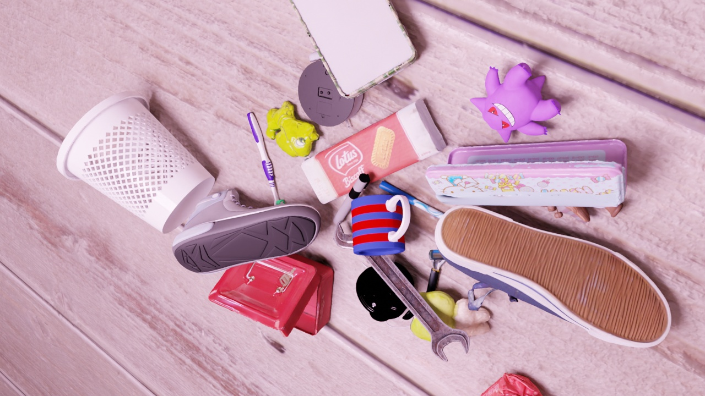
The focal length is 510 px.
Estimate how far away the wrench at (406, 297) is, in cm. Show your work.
Edge pixels: (336, 225), (450, 343)
Actual size across the view ≈ 24.3 cm
Size in pixels = √((450 - 336)² + (343 - 225)²) = 164 px
Distance = focal length × actual size / size in pixels = 510 × 24.3 / 164 = 75.6 cm
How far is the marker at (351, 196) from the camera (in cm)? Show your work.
Edge pixels: (367, 174), (334, 224)
Actual size across the view ≈ 9.1 cm
Size in pixels = √((367 - 334)² + (224 - 174)²) = 60 px
Distance = focal length × actual size / size in pixels = 510 × 9.1 / 60 = 77.3 cm
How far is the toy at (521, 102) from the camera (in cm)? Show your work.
Edge pixels: (488, 71), (546, 134)
Actual size across the view ≈ 10.3 cm
Size in pixels = √((546 - 488)² + (134 - 71)²) = 86 px
Distance = focal length × actual size / size in pixels = 510 × 10.3 / 86 = 61.1 cm
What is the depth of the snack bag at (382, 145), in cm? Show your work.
Edge pixels: (312, 187), (435, 123)
Actual size across the view ≈ 20.3 cm
Size in pixels = √((435 - 312)² + (187 - 123)²) = 139 px
Distance = focal length × actual size / size in pixels = 510 × 20.3 / 139 = 74.5 cm
